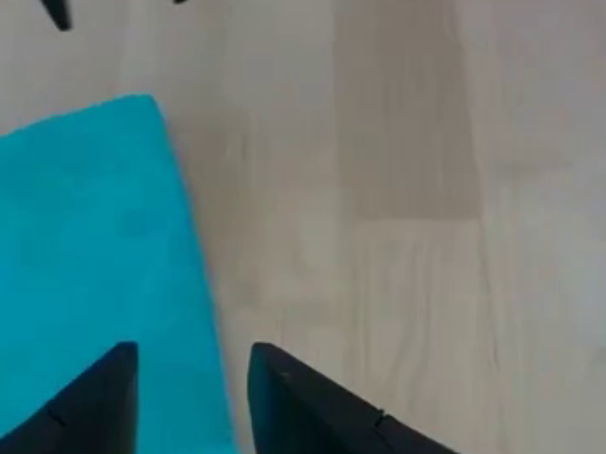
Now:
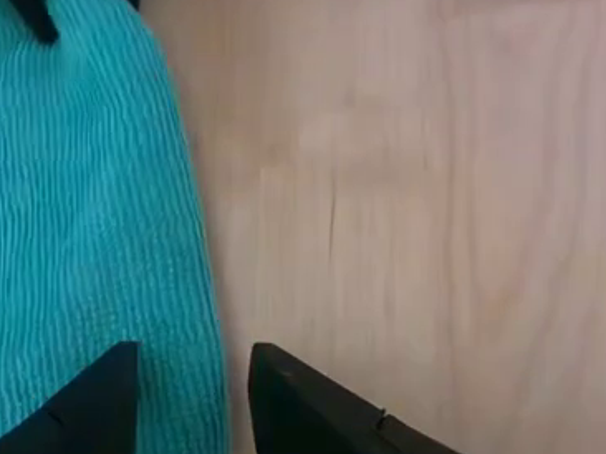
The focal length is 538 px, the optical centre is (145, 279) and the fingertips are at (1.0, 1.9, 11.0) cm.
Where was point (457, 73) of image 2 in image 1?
[361, 258]
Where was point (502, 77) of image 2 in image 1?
[387, 263]
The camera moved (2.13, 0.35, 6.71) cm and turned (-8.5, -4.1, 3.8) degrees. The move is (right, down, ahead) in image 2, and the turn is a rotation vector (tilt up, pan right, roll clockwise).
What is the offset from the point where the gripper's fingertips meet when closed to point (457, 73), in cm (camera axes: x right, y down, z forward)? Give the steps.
Match in image 1: (361, 258)
Lens distortion: small
Corrected for the turn = (361, 258) rotated by (8.5, 4.1, -3.8) degrees = (407, 159)
Shift in y = 159 − 73 = 86 px
Pixels from centre = 159 − 279 = -120 px
Depth = (focal length × move down − pixels from centre × move ahead) / shift = (538 × 0.35 − (-120) × 6.71) / 86 = (188.3 − (-805.2)) / 86 = 993.5 / 86 = 11.6 cm
Right of the camera ≈ 6.9 cm
Down from the camera ≈ -4.5 cm
Offset = (right, down, depth) − fingertips = (6.9, -4.5, 11.6) − (1.0, 1.9, 11.0) = (5.9, -6.4, 0.6) cm
If I closed now, would that point be between the fingertips? no
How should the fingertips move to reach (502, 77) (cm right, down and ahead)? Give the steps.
Match in image 1: (387, 263)
Lens distortion: small
Corrected for the turn = (387, 263) rotated by (8.5, 4.1, -3.8) degrees = (435, 162)
Shift in y = 162 − 77 = 85 px
Pixels from centre = 162 − 279 = -117 px
Depth = (focal length × move down − pixels from centre × move ahead) / shift = (538 × 0.35 − (-117) × 6.71) / 85 = (188.3 − (-785.07)) / 85 = 973.37 / 85 = 11.5 cm
Right of the camera = (x − centre x) × depth / focal length = (502 − 145) × 11.5 / 538 = 7.6 cm
Down from the camera = (y − centre y) × depth / focal length = (77 − 279) × 11.5 / 538 = -4.3 cm
Offset = (right, down, depth) − fingertips = (7.6, -4.3, 11.5) − (1.0, 1.9, 11.0) = (6.6, -6.2, 0.5) cm
If I closed now, would that point be between the fingertips? no
